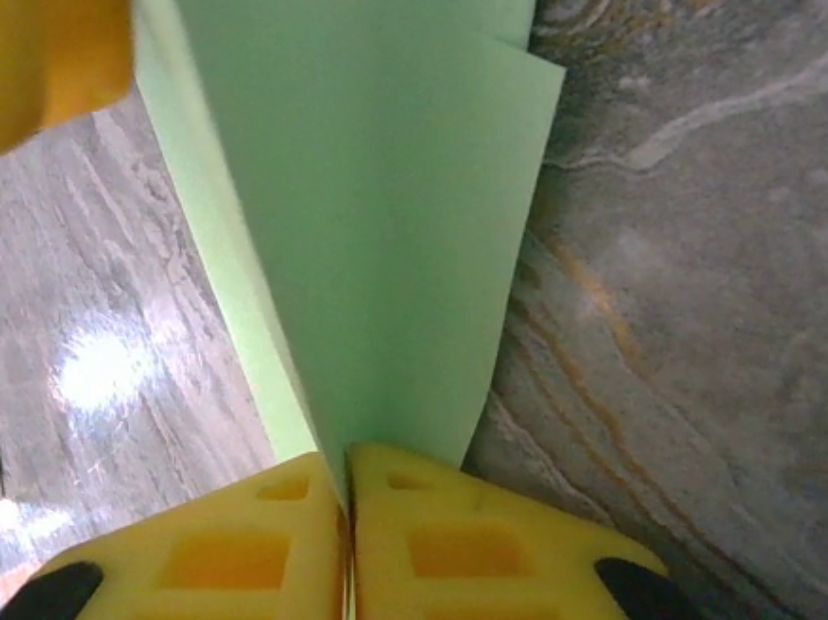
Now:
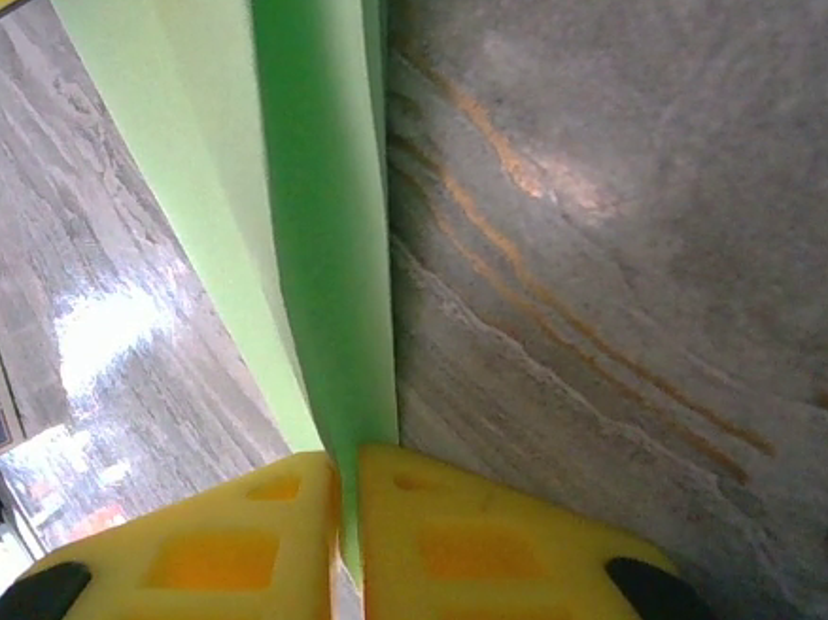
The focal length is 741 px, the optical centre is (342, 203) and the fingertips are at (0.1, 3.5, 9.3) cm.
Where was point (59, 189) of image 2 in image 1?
[112, 264]
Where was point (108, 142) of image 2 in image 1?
[181, 233]
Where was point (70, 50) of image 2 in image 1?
[155, 140]
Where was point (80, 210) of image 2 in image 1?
[131, 289]
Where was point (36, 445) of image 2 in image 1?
[12, 502]
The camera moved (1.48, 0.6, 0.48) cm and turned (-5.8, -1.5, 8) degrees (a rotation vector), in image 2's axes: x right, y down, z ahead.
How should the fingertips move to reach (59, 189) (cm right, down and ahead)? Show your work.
Match in image 1: (112, 264)
Lens distortion: small
Without the rotation = (112, 264) rotated by (5.8, 1.5, -8) degrees = (140, 219)
Parallax in x = 140 - 59 = 81 px
Pixels from centre = 140 - 342 = -202 px
Depth = (focal length · move right - pixels from centre · move ahead) / parallax = (741 · 1.48 - (-202) · 0.48) / 81 = (1096.68 - (-96.96)) / 81 = 1193.64 / 81 = 14.7 cm
Right of the camera = (x - centre x) · depth / focal length = (59 - 342) · 14.7 / 741 = -5.6 cm
Down from the camera = (y - centre y) · depth / focal length = (189 - 203) · 14.7 / 741 = -0.3 cm
From the fingertips = (right, down, depth) - fingertips = (-5.6, -0.3, 14.7) - (0.1, 3.5, 9.3) = (-5.7, -3.8, 5.4) cm
Would the fingertips close on that exact spot? no
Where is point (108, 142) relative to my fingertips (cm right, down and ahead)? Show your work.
Match in image 1: (181, 233)
Lens distortion: small
Without the rotation = (181, 233) rotated by (5.8, 1.5, -8) degrees = (202, 179)
Parallax in x = 202 - 108 = 94 px
Pixels from centre = 202 - 342 = -140 px
Depth = (focal length · move right - pixels from centre · move ahead) / parallax = (741 · 1.48 - (-140) · 0.48) / 94 = (1096.68 - (-67.2)) / 94 = 1163.88 / 94 = 12.4 cm
Right of the camera = (x - centre x) · depth / focal length = (108 - 342) · 12.4 / 741 = -3.9 cm
Down from the camera = (y - centre y) · depth / focal length = (142 - 203) · 12.4 / 741 = -1.0 cm
From the fingertips = (right, down, depth) - fingertips = (-3.9, -1.0, 12.4) - (0.1, 3.5, 9.3) = (-4.0, -4.5, 3.1) cm
Would the fingertips close on that exact spot? no
